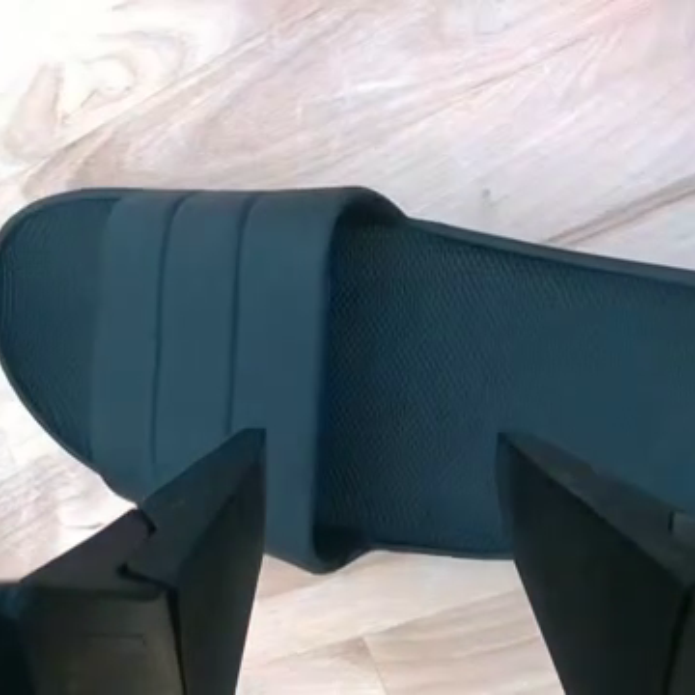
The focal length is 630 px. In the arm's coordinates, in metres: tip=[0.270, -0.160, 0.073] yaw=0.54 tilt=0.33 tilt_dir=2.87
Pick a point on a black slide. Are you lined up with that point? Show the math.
Black slide: pixel (444, 377)
Where the gripper would land: (426, 393)
Offset right in the image ~ 0.005 m
Offset up in the image ~ 0.005 m
Image right, in the arm's axes = (cos(yaw), sin(yaw)) = (cos(0.54), sin(0.54)) = (0.858, 0.514)
Image up, in the arm's axes = (-sin(yaw), cos(yaw)) = (-0.514, 0.858)
Move = offset right * image right + offset up * image up = 0.005 * (0.858, 0.514) + 0.005 * (-0.514, 0.858) = (0.002, 0.007) m
Goal = tip + move = (0.270, -0.160) + (0.002, 0.007) = (0.272, -0.153) m
Distance to move = sqrt(0.002**2 + 0.007**2) = 0.007 m
Lined up (within 0.02 m)? 0.007 < 0.02, so yes
